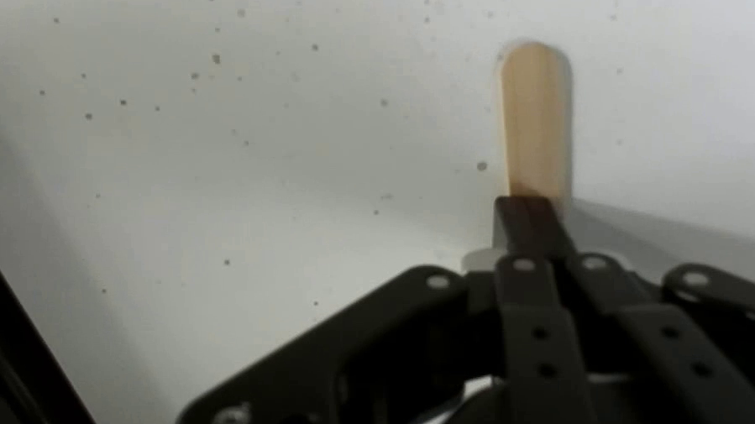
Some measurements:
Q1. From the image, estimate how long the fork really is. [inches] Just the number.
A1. 1.6

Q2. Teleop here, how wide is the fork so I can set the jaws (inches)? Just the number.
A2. 0.7

